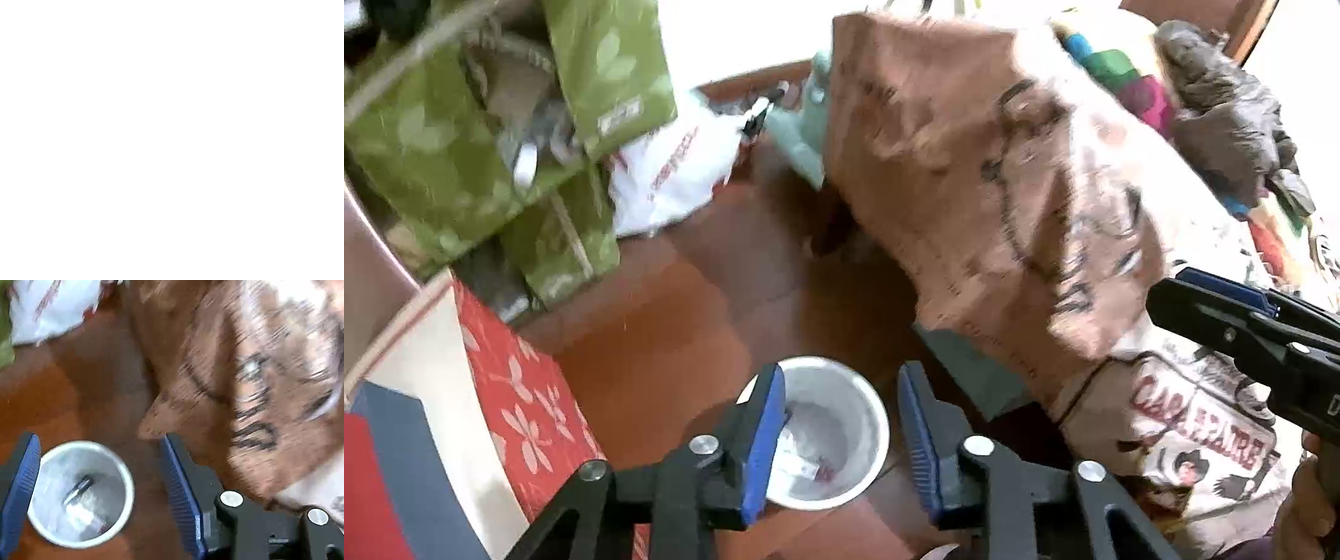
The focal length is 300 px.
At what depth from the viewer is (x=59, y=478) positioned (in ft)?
1.888

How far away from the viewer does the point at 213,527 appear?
0.260ft

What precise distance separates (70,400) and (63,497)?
0.851 feet

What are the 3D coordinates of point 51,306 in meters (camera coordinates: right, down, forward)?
(-0.323, -0.307, 0.736)

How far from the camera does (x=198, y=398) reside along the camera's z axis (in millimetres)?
315

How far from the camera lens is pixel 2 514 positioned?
0.069 m

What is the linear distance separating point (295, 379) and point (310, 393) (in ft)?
0.065

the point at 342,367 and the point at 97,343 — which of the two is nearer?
the point at 342,367

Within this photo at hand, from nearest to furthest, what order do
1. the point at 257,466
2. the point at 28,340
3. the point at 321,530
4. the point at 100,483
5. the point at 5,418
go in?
1. the point at 321,530
2. the point at 257,466
3. the point at 100,483
4. the point at 5,418
5. the point at 28,340

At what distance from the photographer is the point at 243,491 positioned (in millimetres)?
315

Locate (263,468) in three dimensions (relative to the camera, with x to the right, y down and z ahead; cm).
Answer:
(9.3, 5.0, 29.2)

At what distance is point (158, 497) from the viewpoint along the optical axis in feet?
2.177

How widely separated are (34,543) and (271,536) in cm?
67.1

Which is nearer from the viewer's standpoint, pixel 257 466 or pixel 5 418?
pixel 257 466

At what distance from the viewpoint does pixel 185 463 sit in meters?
0.102

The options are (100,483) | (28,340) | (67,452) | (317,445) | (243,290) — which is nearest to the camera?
(243,290)

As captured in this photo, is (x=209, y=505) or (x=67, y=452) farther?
(x=67, y=452)

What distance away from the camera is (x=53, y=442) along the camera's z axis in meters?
0.701

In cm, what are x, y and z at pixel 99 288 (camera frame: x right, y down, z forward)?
(-19.9, -37.6, 79.3)

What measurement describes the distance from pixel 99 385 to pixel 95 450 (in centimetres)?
29.9

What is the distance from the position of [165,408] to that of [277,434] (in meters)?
0.125

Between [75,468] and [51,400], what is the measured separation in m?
0.240

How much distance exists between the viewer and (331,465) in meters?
0.244
